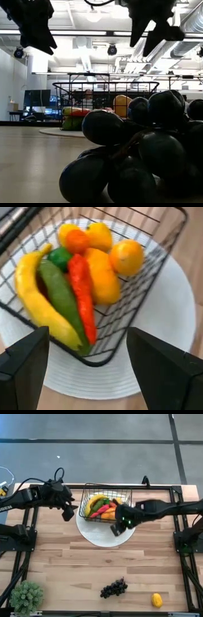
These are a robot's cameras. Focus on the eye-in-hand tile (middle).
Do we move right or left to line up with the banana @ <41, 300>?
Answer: Left
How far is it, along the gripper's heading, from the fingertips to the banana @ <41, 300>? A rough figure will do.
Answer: 19 cm
